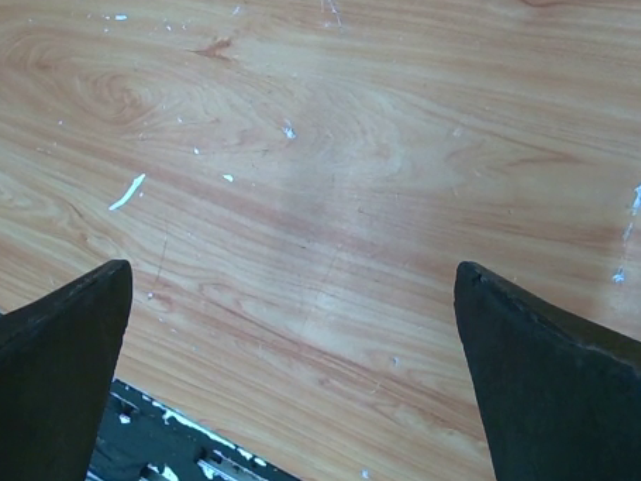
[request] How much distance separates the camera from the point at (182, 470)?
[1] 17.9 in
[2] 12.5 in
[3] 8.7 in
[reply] 2
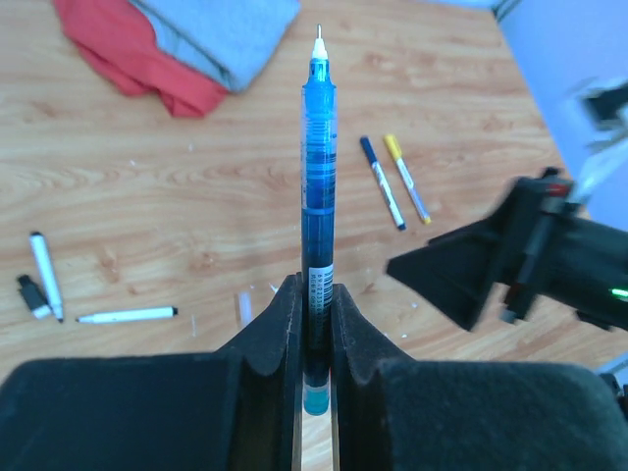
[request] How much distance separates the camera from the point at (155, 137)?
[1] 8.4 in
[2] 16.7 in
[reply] 2
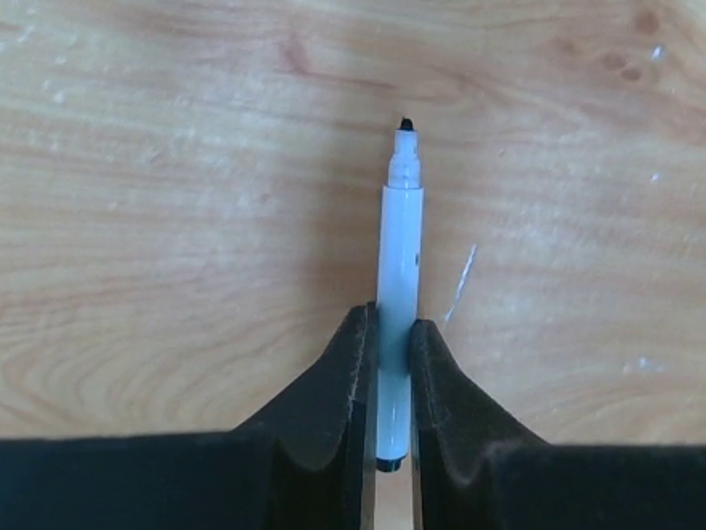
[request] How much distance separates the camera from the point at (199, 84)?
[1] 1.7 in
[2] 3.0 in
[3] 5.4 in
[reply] 3
